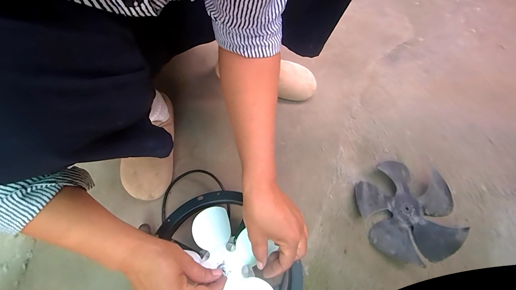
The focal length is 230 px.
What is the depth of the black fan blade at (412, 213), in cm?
44.1
